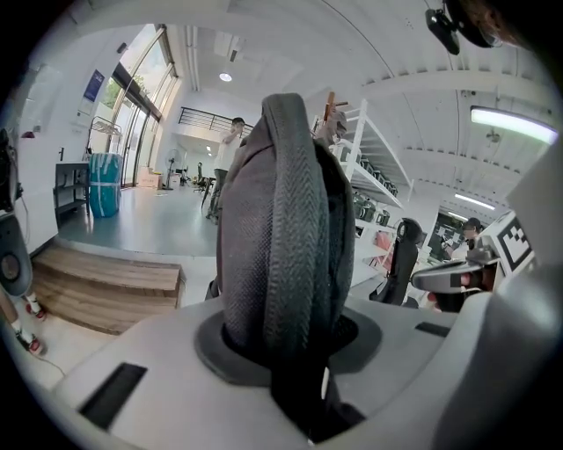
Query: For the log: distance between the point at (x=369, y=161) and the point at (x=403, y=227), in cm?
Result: ~70.4 centimeters
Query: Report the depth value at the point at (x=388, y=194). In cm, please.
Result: ~127.9 centimeters
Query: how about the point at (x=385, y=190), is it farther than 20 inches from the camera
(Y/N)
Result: Y
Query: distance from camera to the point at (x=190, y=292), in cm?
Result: ~103.5 centimeters
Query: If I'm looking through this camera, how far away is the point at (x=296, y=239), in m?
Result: ~0.055 meters
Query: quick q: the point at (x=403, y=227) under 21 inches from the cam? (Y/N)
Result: N
